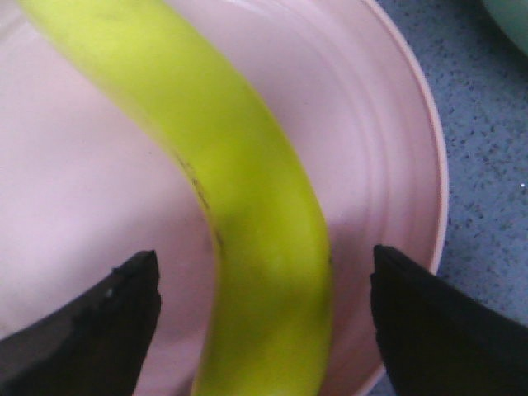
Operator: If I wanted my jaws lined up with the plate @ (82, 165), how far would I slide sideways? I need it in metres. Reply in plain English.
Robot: The off-center distance of the plate @ (82, 165) from the gripper centerline is 0.066 metres to the left.
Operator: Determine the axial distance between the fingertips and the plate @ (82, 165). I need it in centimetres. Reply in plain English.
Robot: Moving straight along its axis, the tool tip reaches the level of the plate @ (82, 165) after 4.7 centimetres.
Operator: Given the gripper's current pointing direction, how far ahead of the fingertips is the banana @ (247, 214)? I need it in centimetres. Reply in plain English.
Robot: The fingertips would come level with the banana @ (247, 214) after a forward move of 1.7 centimetres.
